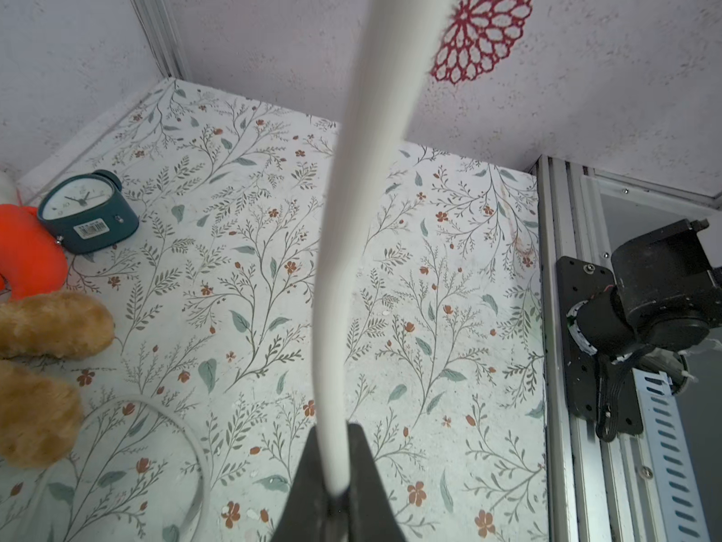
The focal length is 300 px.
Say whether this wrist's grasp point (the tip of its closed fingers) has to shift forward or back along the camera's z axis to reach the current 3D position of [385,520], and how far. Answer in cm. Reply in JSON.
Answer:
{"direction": "back", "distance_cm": 3.6}

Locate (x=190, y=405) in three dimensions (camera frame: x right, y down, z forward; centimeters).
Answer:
(-17.4, 12.8, 30.1)

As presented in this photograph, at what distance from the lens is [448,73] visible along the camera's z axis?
50.2 cm

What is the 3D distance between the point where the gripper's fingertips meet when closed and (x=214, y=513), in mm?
257

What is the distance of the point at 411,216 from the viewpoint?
456mm

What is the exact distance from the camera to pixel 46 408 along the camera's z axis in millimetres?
247

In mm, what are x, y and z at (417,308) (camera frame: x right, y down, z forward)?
(68, 43, 383)

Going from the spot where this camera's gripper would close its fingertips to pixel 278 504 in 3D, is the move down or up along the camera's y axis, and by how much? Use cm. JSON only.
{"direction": "down", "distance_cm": 14.7}

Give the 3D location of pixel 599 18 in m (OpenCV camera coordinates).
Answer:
(0.306, -0.305, 0.408)

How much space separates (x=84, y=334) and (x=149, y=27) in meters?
0.540

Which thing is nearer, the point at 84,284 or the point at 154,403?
the point at 154,403

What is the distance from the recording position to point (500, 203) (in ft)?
1.604

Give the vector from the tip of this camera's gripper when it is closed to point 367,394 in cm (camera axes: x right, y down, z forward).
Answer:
(1.1, 7.3, 23.0)

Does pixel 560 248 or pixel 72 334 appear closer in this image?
pixel 72 334

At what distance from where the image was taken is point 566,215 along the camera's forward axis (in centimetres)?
48.6

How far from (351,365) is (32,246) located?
37.3 centimetres

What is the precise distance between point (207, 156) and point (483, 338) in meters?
0.476

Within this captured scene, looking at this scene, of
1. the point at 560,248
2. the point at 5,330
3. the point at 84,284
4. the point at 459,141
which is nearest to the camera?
the point at 5,330

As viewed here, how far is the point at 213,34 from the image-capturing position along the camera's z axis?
55.9 centimetres

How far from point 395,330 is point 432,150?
0.323 metres

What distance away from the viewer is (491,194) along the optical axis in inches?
19.57

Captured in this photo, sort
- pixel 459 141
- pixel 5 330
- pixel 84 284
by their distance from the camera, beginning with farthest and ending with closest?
pixel 459 141
pixel 84 284
pixel 5 330

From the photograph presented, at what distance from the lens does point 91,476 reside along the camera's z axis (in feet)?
0.864

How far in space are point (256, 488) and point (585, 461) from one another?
0.324 meters

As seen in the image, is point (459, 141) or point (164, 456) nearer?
point (164, 456)

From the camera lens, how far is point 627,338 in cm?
33.1

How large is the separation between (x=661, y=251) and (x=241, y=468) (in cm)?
42.7
